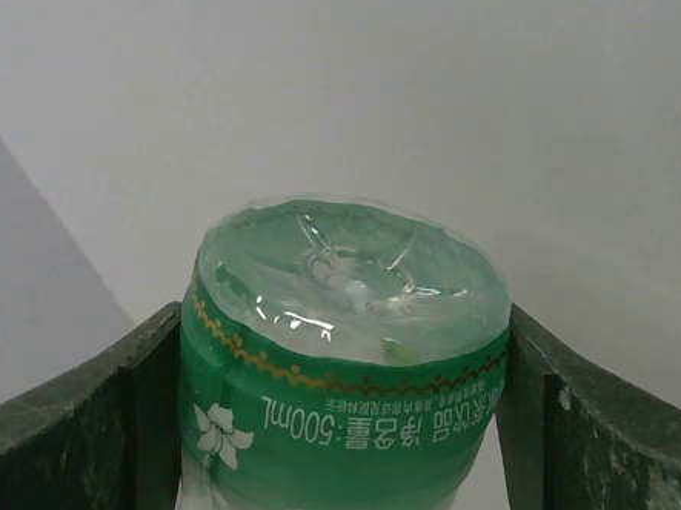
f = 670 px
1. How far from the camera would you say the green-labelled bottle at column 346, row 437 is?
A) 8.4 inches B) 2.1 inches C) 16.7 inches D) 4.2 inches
D
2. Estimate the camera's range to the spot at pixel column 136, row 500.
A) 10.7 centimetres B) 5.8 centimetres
A
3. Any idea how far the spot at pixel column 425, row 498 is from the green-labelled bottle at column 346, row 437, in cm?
2.3 centimetres
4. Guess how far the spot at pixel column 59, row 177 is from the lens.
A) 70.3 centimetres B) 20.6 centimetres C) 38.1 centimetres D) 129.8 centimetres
C
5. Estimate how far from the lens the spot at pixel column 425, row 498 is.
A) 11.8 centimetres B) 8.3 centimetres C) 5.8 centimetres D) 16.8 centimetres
A
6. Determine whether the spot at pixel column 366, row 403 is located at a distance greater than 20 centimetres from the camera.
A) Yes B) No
B
